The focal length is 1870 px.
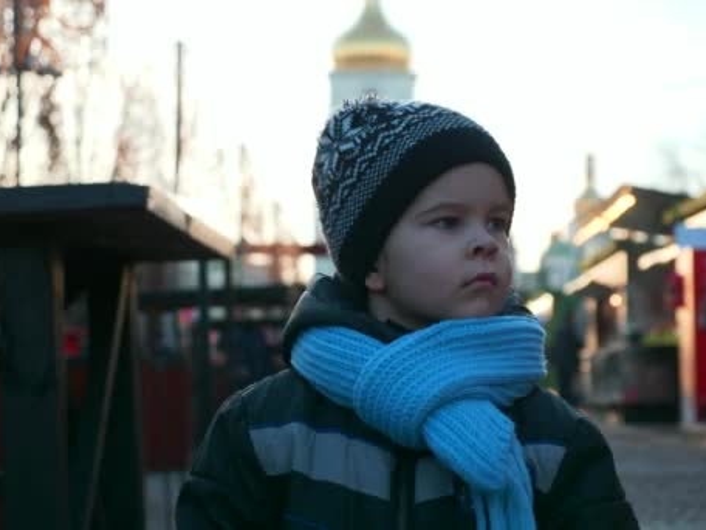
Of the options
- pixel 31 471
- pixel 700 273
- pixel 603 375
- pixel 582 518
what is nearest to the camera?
pixel 582 518

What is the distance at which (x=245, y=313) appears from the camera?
26207mm

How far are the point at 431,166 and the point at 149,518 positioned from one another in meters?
7.20

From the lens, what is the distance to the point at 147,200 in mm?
4174

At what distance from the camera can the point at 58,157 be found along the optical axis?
1500cm

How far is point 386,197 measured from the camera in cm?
304

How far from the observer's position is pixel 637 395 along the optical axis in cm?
3090

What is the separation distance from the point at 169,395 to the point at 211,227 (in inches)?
341

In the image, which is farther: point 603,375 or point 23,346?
point 603,375

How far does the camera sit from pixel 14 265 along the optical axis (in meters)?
4.33

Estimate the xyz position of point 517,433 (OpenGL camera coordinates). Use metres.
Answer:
(0.26, -0.27, -2.96)

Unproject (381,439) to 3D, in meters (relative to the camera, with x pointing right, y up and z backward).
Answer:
(0.05, -0.28, -2.96)

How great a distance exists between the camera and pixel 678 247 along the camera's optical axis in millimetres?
28594

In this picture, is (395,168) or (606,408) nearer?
(395,168)

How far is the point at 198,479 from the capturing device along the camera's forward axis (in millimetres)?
2980

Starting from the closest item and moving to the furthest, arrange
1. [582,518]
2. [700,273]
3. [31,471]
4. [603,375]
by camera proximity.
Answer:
[582,518]
[31,471]
[700,273]
[603,375]

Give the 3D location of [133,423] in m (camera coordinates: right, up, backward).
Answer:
(-0.65, -0.47, -5.54)

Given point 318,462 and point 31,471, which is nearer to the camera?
point 318,462

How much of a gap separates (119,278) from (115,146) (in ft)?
43.2

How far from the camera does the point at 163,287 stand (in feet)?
95.6

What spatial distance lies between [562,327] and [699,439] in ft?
37.0

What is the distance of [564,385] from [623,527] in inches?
1197

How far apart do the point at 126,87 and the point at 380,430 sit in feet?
53.1
